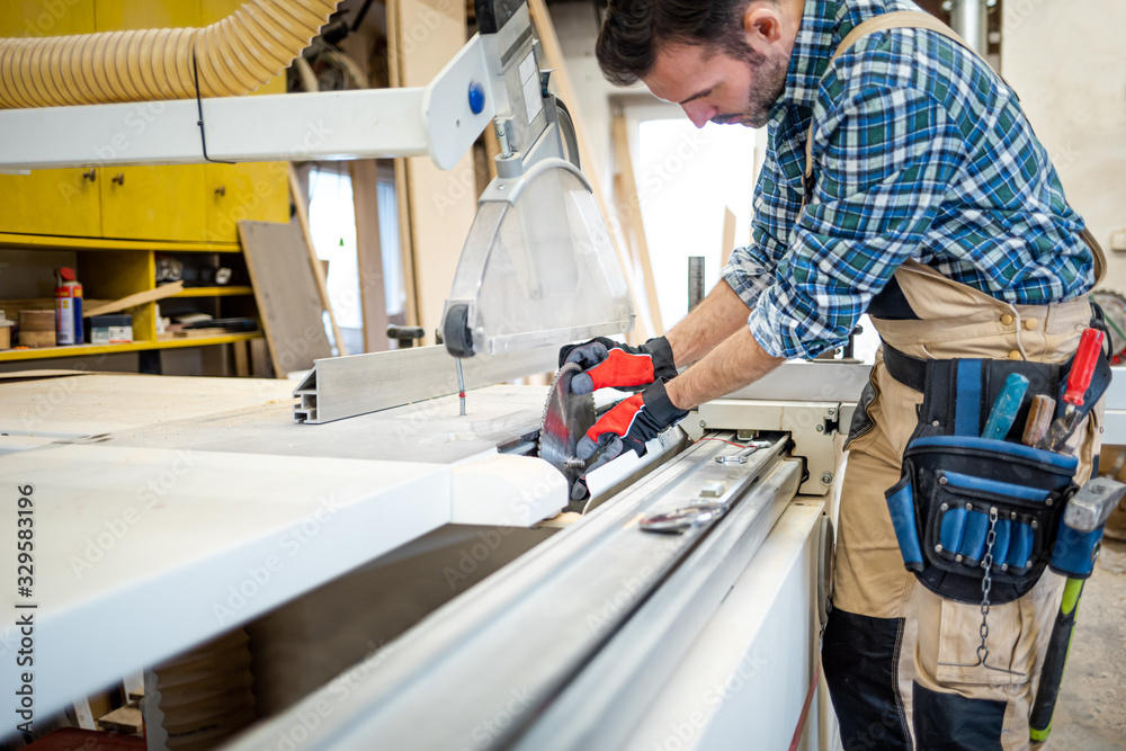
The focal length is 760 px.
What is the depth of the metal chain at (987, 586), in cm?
111.6
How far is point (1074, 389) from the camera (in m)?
1.076
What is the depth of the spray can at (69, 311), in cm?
317.8
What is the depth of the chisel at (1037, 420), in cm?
107.9
